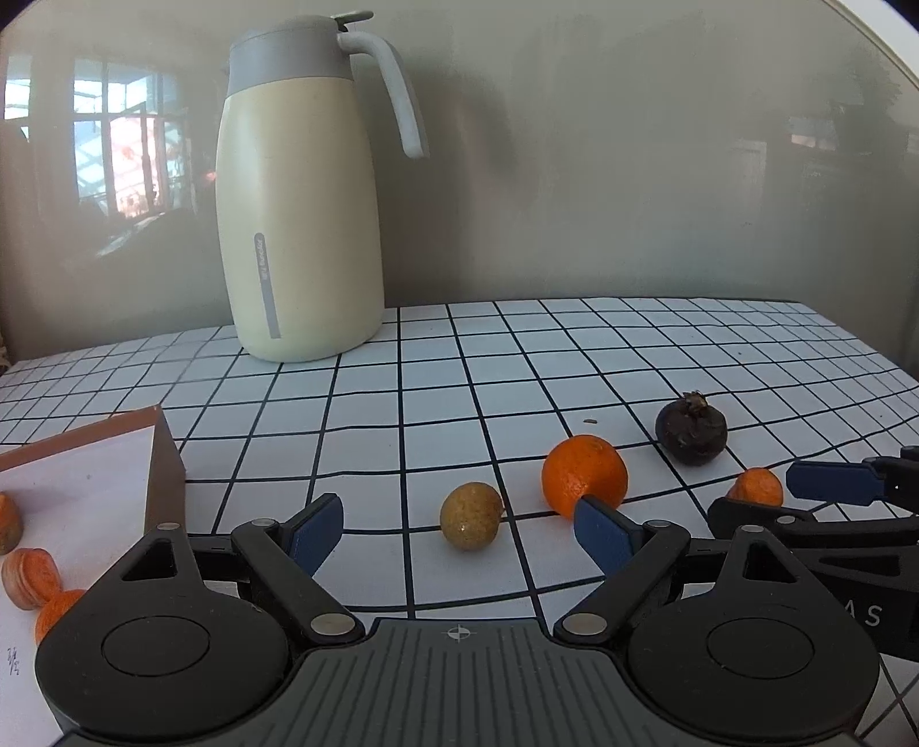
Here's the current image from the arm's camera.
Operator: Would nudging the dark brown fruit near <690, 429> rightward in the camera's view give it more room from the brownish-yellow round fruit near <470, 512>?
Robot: yes
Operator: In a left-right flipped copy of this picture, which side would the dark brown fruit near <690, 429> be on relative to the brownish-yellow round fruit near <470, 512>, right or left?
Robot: left
